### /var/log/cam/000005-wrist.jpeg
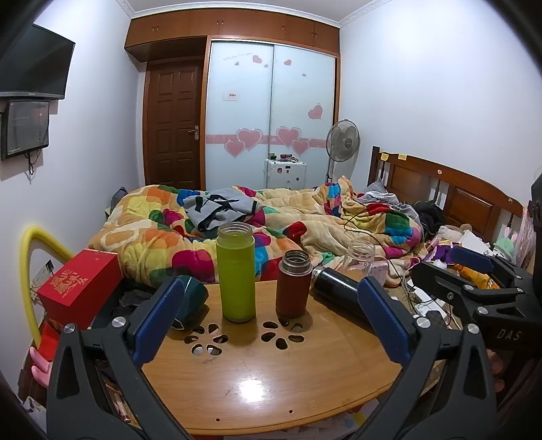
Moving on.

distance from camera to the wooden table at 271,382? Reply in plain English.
That's 23.7 cm.
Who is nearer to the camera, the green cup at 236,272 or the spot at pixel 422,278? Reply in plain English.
The spot at pixel 422,278 is closest.
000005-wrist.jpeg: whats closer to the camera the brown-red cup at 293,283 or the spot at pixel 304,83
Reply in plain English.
The brown-red cup at 293,283, it seems.
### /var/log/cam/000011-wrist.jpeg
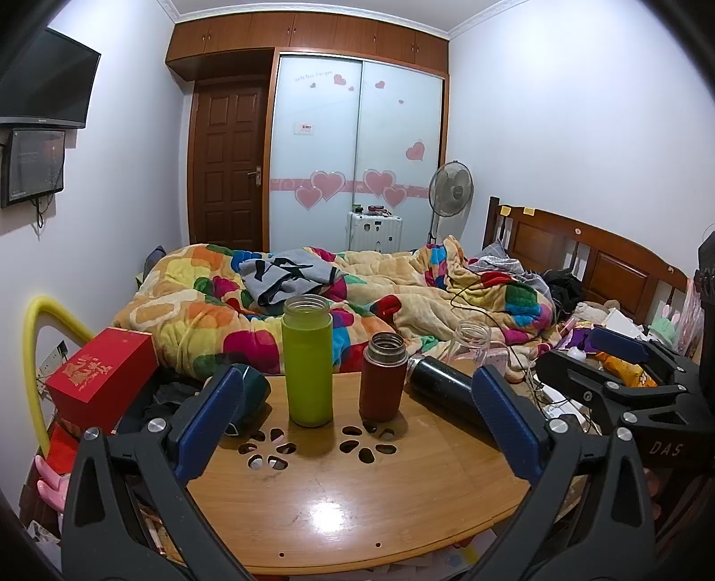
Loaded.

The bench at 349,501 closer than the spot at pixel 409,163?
Yes.
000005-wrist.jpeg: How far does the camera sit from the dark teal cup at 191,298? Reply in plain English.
The dark teal cup at 191,298 sits about 33.0 cm away.
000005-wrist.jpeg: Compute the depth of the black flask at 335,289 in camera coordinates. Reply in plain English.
Roughly 38.8 cm from the viewpoint.
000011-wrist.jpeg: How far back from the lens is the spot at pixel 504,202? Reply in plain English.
Maybe 160.5 cm.
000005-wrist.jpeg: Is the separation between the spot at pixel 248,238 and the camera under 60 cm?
Yes.
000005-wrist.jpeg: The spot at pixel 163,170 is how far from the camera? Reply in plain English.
I'd estimate 259.4 cm.
